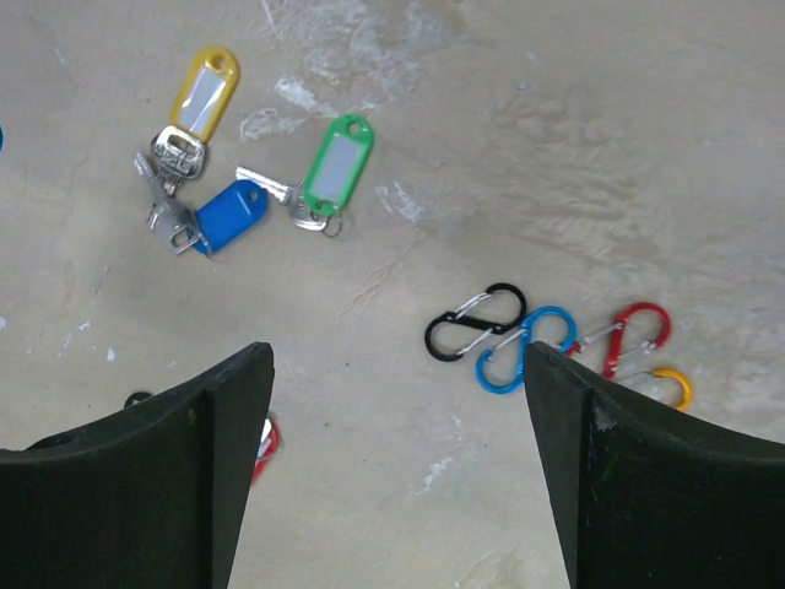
Question: Drawing a vertical divider line midway between the green key seen at (x=347, y=144) and the yellow-tagged key seen at (x=209, y=86), which side of it is the green key seen at (x=347, y=144) on, left or right?
Answer: right

Question: If the blue-tagged key seen at (x=238, y=207) were pushed to the right in the image, would it end up nearer the photo's centre?
Answer: yes

Question: If this image were split down the middle into two tiles, which tile would hold the yellow-tagged key seen at (x=209, y=86), right or left?
Answer: left

Question: Were the blue-tagged key seen at (x=238, y=207) moved across to the gripper's other side, would it appear right of the gripper in the image?
Answer: yes

